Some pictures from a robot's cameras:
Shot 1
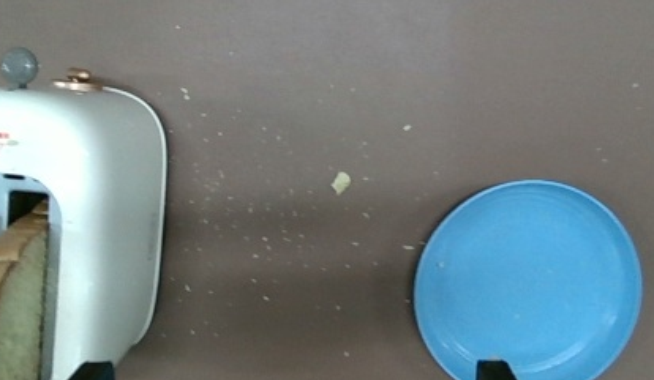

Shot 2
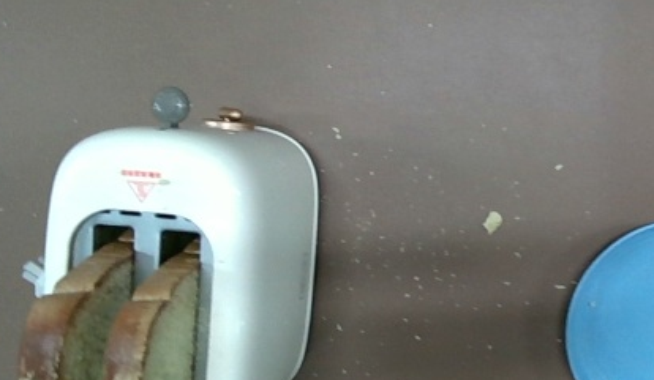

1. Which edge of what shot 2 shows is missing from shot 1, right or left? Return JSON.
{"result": "left"}
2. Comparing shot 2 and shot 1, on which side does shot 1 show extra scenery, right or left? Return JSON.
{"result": "right"}
